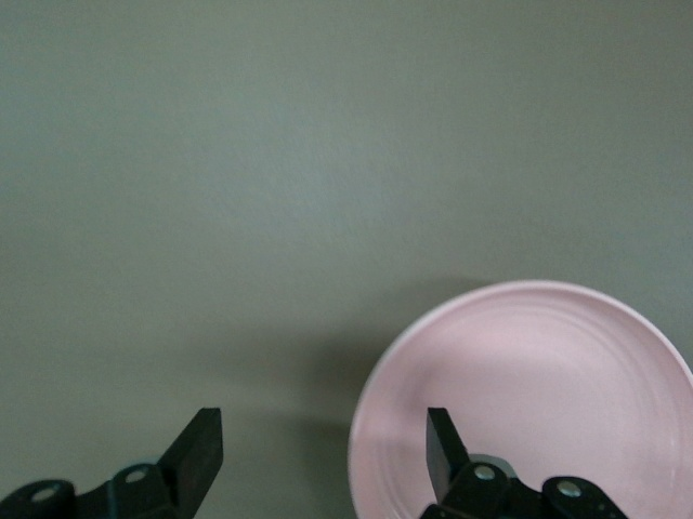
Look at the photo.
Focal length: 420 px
Relative to the gripper, how far over to the left or right is the pink plate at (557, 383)?
[a] 5.3 in to the right
[b] 5.3 in to the left
a
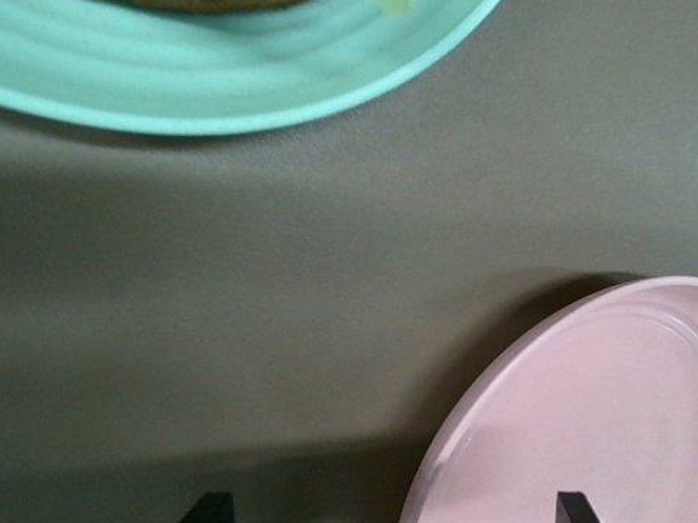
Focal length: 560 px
Relative to the gripper, how far over to the left or right is the blue plate at (59, 53)?
[a] 2.5 in to the right
[b] 2.5 in to the left
b
